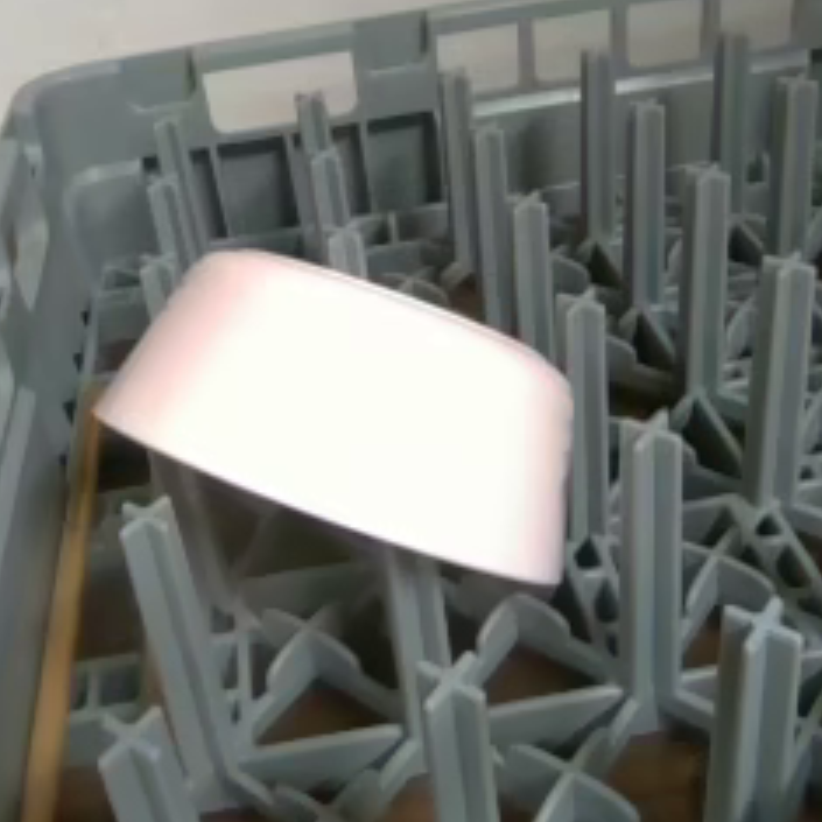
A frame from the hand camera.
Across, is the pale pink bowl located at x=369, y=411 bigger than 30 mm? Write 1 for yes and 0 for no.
1
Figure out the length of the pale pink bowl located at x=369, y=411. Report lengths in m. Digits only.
0.10
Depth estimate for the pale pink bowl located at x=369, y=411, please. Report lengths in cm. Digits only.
23
